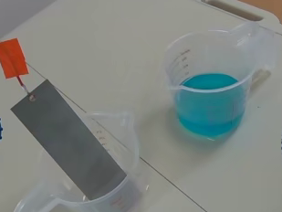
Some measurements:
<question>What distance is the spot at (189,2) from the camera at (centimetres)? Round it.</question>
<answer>57 centimetres</answer>
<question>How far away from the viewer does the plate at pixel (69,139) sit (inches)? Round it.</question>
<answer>13 inches</answer>
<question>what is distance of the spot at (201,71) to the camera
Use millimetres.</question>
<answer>430 millimetres</answer>
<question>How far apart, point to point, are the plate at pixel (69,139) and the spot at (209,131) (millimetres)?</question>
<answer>152 millimetres</answer>
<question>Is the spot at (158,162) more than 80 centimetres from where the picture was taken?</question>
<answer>no</answer>
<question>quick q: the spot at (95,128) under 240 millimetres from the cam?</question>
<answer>no</answer>
